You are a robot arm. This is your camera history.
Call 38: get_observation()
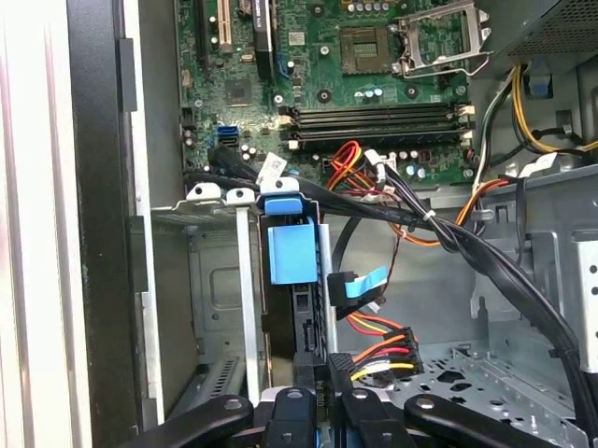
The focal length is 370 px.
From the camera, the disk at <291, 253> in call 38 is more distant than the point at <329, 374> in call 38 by 0.026 m.
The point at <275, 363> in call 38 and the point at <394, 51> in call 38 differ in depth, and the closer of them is the point at <275, 363> in call 38.
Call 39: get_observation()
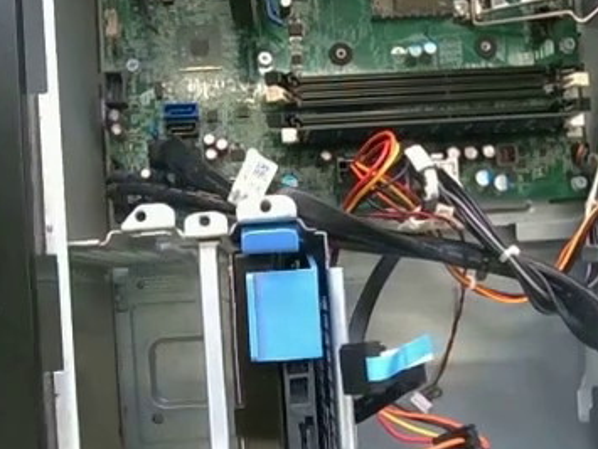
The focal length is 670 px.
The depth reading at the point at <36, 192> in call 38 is 0.320 m.
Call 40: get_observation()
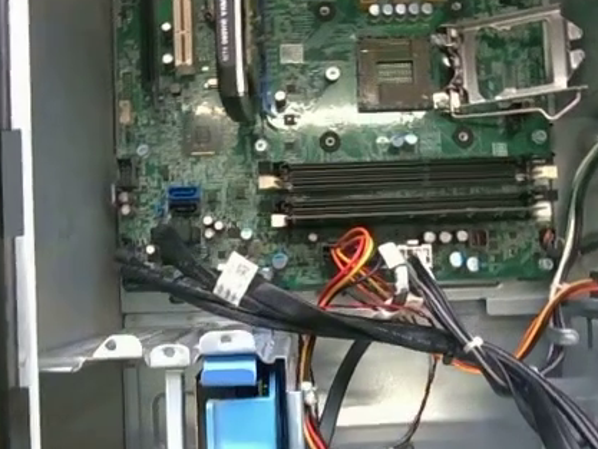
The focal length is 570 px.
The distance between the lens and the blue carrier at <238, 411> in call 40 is 0.172 m.
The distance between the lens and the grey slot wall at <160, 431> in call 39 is 0.337 m.
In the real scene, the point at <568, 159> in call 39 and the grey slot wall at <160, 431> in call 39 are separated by 0.253 m, point to point.
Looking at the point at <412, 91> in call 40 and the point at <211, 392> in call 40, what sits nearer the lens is the point at <211, 392> in call 40.
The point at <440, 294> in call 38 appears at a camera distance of 0.330 m.
